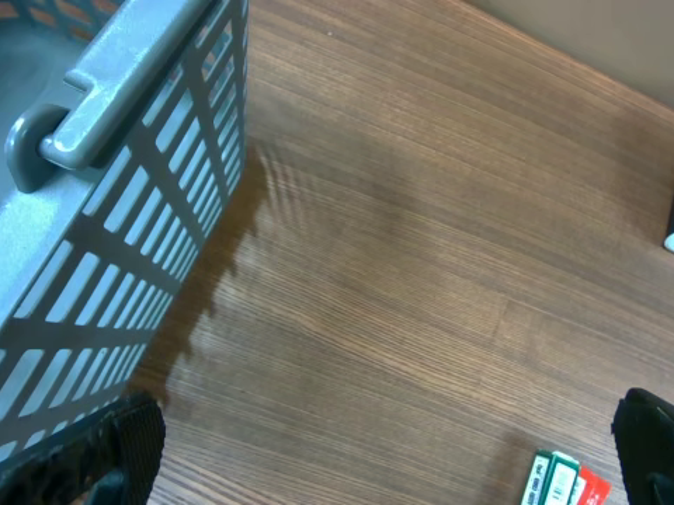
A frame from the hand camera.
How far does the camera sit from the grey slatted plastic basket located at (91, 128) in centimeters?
11.8 centimetres

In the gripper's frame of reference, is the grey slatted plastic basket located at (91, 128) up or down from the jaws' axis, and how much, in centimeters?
up 5.0 centimetres

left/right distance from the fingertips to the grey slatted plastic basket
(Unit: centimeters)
left 7.7 centimetres

